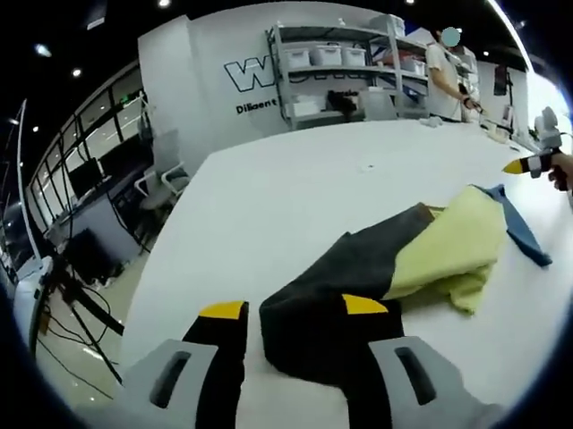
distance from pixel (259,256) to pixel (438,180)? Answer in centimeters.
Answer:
38.9 centimetres
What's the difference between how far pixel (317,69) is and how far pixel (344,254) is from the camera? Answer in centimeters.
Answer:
133.0 centimetres
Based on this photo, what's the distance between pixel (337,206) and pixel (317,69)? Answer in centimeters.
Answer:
193.9 centimetres
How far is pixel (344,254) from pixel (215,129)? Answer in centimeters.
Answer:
247.2 centimetres
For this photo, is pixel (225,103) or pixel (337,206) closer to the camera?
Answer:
Pixel (337,206)
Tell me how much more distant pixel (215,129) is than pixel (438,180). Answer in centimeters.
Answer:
182.0 centimetres
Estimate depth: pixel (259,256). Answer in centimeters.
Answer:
23.9 centimetres
